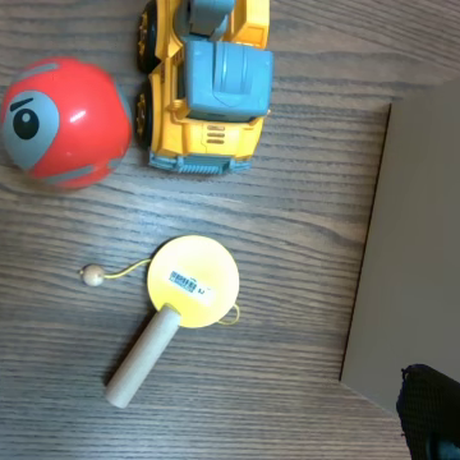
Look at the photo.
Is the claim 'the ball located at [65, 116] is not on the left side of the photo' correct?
No.
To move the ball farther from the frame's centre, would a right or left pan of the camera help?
Right.
